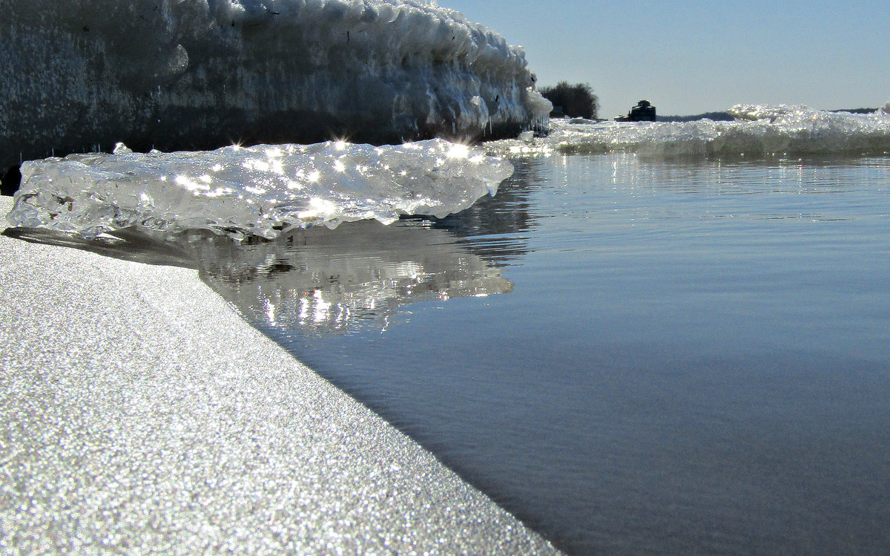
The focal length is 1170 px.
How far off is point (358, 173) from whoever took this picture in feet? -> 6.4 feet.
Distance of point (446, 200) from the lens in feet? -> 6.1 feet.
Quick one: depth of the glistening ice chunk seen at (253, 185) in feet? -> 5.9 feet.
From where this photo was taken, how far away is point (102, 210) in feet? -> 5.3 feet.
